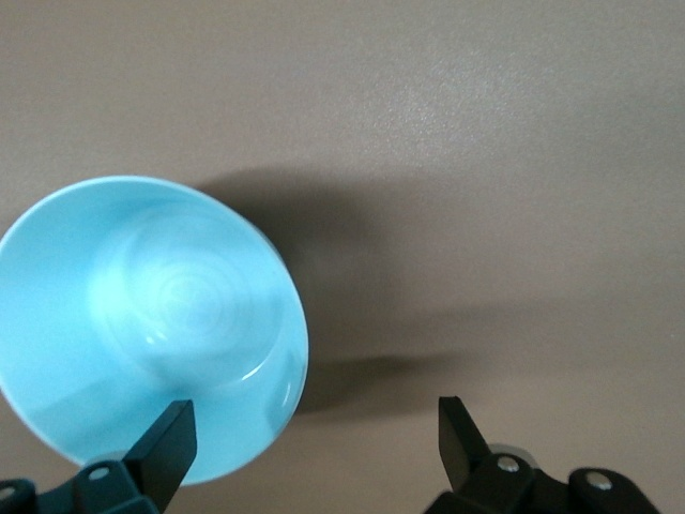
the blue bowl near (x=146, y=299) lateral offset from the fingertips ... left: 8 cm
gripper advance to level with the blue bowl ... 3 cm
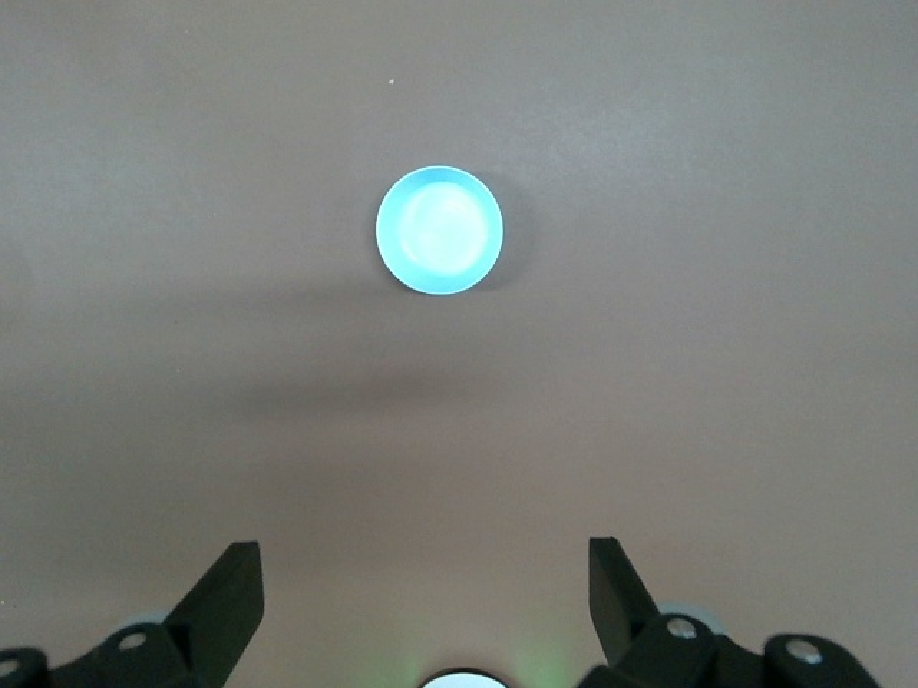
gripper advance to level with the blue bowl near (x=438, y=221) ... 42 cm
